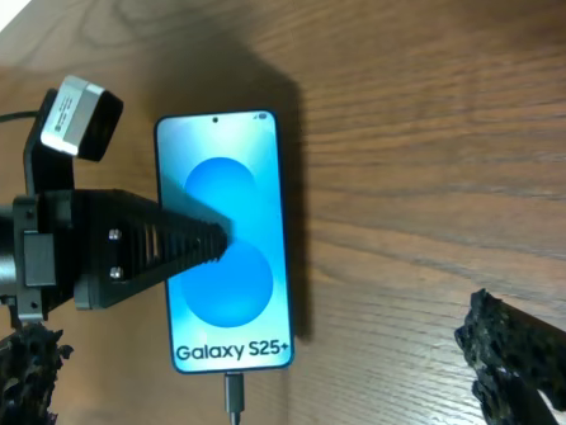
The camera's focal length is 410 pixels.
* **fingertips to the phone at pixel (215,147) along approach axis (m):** 0.16
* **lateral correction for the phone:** left
